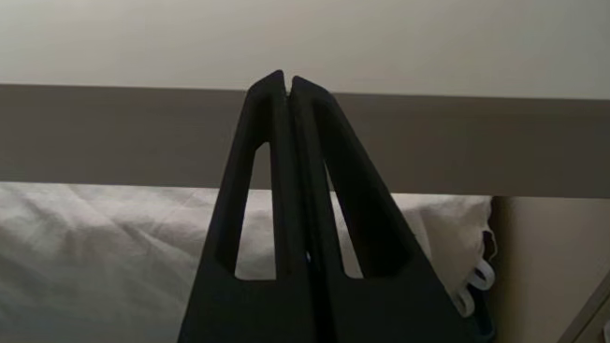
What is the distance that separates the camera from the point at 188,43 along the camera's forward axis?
40.4cm

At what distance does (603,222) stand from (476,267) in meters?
0.204

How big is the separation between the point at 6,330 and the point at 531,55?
26.09 inches

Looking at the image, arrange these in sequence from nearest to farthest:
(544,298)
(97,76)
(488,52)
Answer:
1. (97,76)
2. (488,52)
3. (544,298)

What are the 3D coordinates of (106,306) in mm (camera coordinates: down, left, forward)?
(161, 238, 724)

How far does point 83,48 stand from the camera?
392mm

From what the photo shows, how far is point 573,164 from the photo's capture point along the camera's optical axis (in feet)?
1.441

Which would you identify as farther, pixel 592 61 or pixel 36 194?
pixel 36 194

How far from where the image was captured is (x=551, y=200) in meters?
0.651

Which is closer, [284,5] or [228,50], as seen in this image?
[228,50]

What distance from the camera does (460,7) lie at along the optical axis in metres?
0.458

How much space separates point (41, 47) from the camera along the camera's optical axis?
391 millimetres

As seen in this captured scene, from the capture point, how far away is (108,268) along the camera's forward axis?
2.303 ft

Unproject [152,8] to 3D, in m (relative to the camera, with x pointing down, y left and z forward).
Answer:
(-0.118, 0.112, 0.430)

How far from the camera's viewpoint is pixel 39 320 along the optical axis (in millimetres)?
734

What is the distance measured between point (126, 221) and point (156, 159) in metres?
0.305

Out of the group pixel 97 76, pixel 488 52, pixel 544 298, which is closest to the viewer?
pixel 97 76

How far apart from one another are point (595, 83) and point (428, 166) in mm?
115

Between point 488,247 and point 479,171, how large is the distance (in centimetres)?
33.7

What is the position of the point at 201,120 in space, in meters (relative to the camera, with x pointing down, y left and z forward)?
(-0.033, 0.067, 0.389)

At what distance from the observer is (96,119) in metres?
0.384

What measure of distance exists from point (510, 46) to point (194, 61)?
0.214 meters
